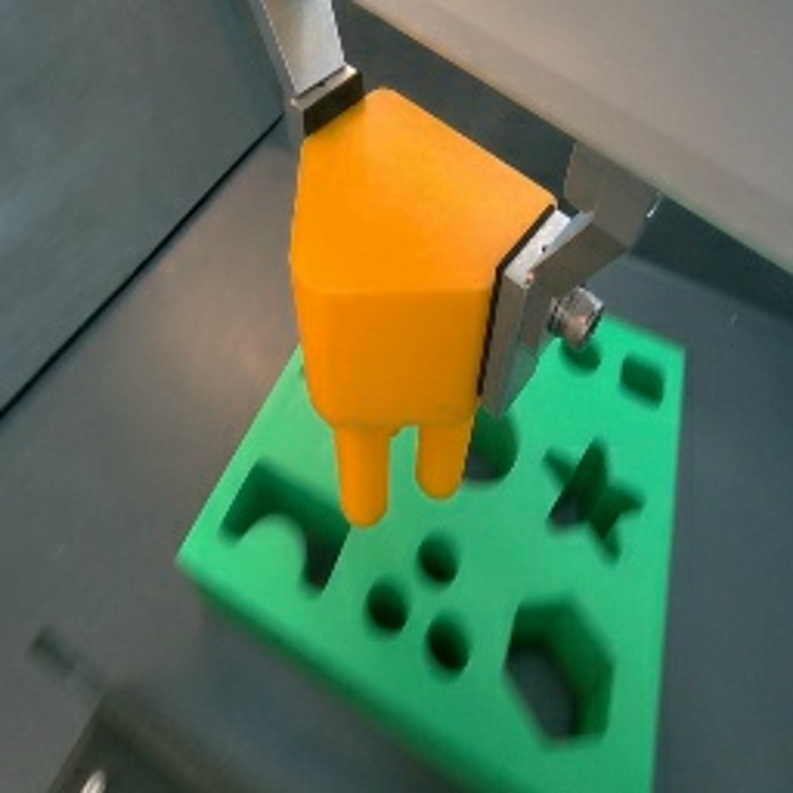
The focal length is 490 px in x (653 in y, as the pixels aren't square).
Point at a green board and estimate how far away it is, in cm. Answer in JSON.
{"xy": [509, 630], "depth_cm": 23.1}
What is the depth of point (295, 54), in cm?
12.4
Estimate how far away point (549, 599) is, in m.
0.239
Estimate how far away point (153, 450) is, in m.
0.328
